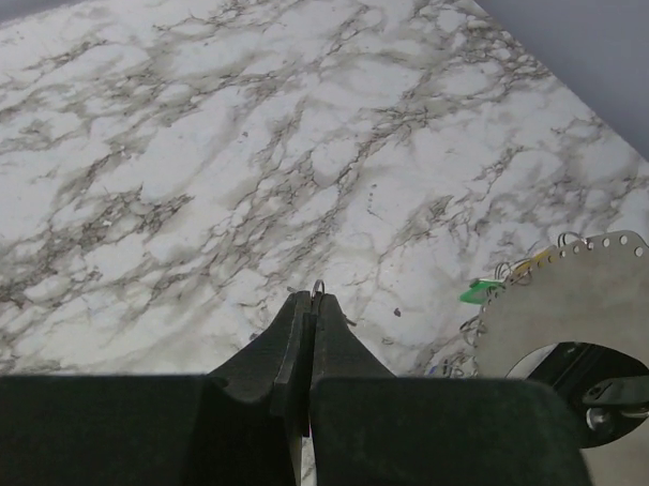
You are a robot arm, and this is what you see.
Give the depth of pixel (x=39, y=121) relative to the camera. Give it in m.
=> 0.478 meters or so.
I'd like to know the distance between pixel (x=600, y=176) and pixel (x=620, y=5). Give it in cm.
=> 22.6 centimeters
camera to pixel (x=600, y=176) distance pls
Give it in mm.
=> Depth: 567 millimeters.
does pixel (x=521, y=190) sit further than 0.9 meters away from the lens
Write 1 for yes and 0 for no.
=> 0
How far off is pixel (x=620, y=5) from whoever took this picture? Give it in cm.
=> About 55.4 centimeters from the camera.
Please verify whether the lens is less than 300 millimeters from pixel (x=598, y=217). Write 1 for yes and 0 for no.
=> 0
